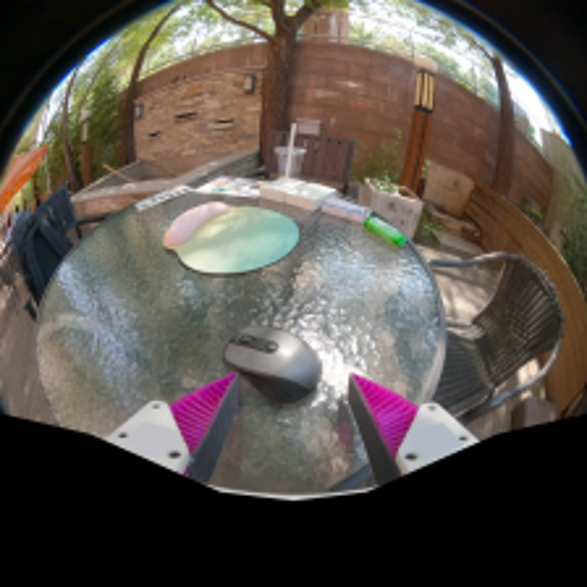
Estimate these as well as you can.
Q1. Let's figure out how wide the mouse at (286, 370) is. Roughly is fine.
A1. about 2in

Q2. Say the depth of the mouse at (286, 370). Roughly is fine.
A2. about 8in

